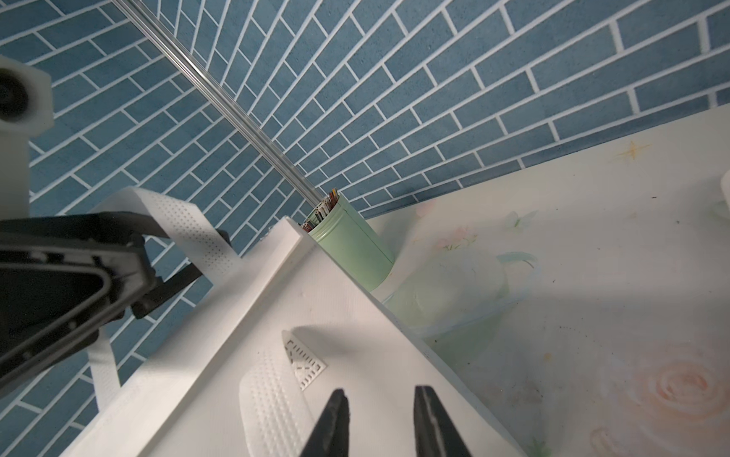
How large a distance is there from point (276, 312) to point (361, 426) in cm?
7.5

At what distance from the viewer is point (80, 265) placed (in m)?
0.110

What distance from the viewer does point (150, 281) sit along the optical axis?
0.116 meters

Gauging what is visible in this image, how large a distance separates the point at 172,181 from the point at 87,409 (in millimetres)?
440

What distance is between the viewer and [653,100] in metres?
0.346

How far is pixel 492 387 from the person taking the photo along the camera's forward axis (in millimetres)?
273

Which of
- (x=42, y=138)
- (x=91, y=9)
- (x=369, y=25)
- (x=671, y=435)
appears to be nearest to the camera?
(x=671, y=435)

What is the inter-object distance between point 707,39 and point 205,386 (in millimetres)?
532

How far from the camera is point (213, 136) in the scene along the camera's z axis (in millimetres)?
751

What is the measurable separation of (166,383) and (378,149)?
569 millimetres

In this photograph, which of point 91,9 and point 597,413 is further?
point 91,9

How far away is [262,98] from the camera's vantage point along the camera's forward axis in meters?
0.712

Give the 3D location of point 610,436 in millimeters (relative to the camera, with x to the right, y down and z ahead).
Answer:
(180, 142, 196)

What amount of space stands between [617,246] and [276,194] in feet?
2.498

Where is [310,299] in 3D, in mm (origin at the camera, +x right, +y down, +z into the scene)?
(-29, 36, 152)

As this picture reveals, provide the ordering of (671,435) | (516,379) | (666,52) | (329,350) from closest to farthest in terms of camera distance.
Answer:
(329,350), (671,435), (516,379), (666,52)

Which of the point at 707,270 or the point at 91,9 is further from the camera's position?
the point at 91,9

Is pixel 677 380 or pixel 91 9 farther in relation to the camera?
pixel 91 9

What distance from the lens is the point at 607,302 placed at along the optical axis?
255mm

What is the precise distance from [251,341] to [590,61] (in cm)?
47.4

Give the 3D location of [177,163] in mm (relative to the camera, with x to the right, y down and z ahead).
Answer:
(-441, -141, 690)

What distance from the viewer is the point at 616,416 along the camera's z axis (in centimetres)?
20.1

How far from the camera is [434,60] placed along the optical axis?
0.450 meters
